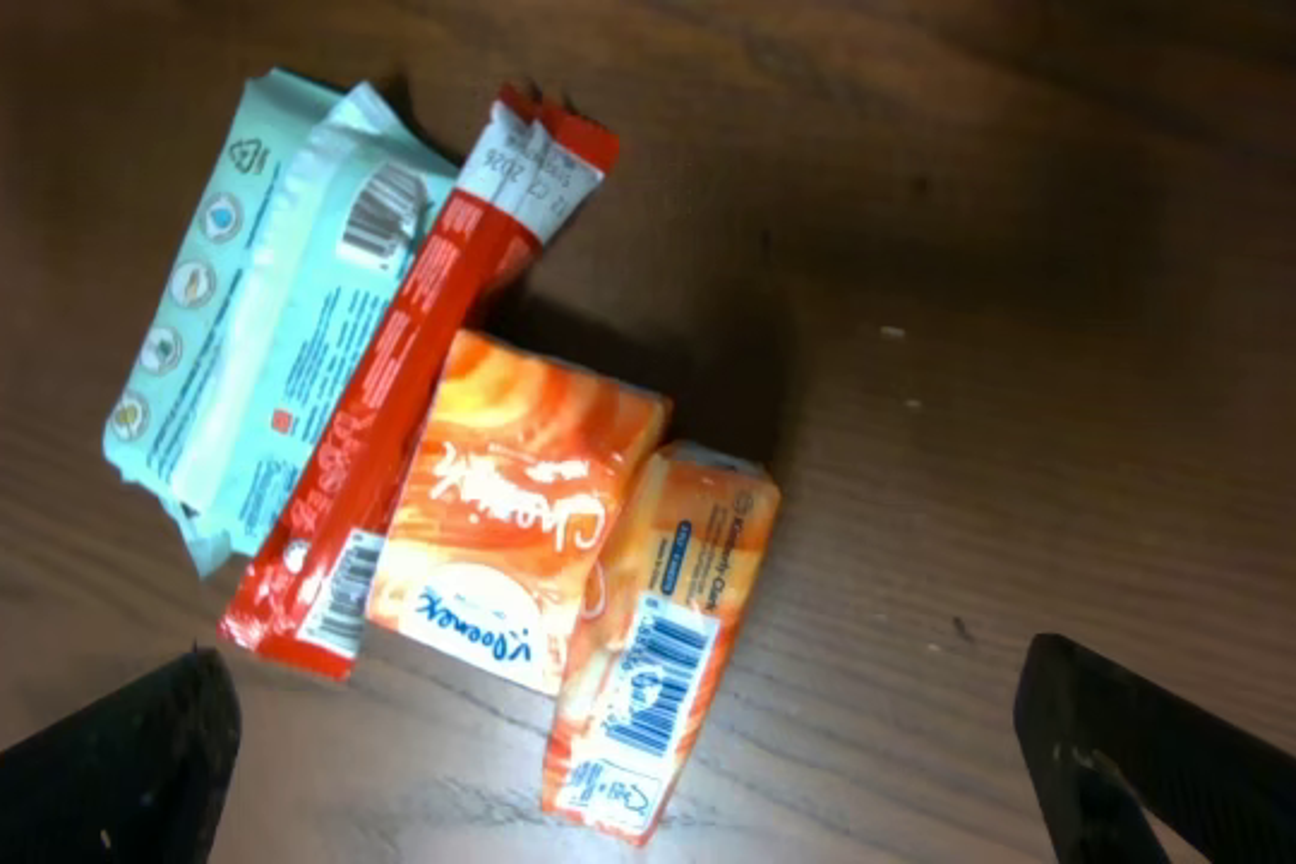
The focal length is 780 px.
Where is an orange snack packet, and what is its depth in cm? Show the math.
Pixel: (675, 574)
Endpoints: (581, 617), (722, 664)
Apparent size = √((722 - 581)² + (664 - 617)²) = 149 px
Actual size ≈ 2.9 cm
Distance from the camera = focal length × actual size / apparent size = 780 × 2.9 / 149 = 15.2 cm
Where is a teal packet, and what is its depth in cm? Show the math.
Pixel: (327, 188)
Endpoints: (159, 497), (372, 91)
Apparent size = √((372 - 159)² + (497 - 91)²) = 458 px
Actual size ≈ 11.9 cm
Distance from the camera = focal length × actual size / apparent size = 780 × 11.9 / 458 = 20.3 cm
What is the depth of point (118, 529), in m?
0.233
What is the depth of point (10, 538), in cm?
24.1
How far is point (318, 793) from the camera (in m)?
0.219
